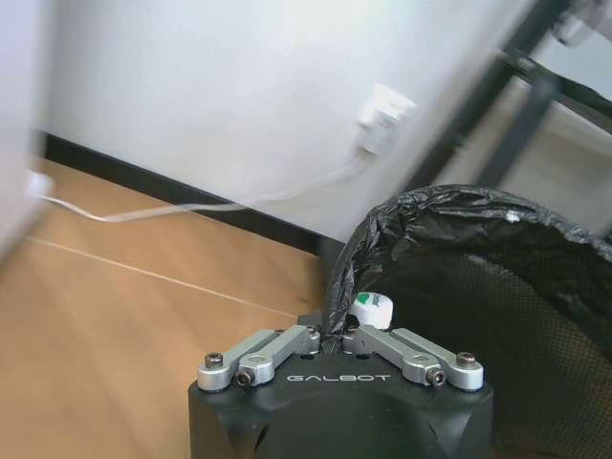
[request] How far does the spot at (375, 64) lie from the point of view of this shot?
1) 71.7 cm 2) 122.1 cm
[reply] 1
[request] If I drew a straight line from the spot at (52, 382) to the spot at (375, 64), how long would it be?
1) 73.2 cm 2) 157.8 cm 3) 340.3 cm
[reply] 1
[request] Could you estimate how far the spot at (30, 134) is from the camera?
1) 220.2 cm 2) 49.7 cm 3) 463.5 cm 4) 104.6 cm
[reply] 2
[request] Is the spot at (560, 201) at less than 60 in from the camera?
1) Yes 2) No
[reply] 1
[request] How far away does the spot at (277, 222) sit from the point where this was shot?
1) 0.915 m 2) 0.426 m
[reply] 1
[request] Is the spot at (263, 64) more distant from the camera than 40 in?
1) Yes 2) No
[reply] 2
